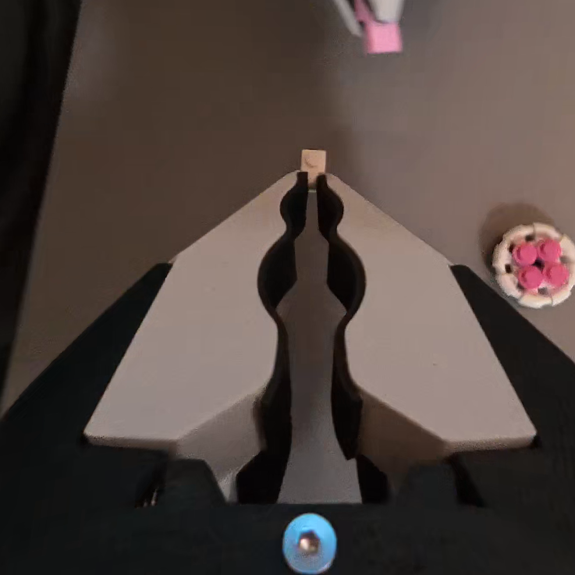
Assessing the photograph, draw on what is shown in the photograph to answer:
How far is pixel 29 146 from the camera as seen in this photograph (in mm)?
224

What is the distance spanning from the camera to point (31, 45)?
0.213 meters

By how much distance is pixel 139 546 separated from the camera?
2.20 inches

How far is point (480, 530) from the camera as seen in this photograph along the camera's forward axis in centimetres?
5.5

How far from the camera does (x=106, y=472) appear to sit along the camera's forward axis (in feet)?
0.218

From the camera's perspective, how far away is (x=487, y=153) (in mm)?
166

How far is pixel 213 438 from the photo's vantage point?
71 mm

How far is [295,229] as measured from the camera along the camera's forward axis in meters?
0.126

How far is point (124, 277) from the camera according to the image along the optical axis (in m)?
0.186
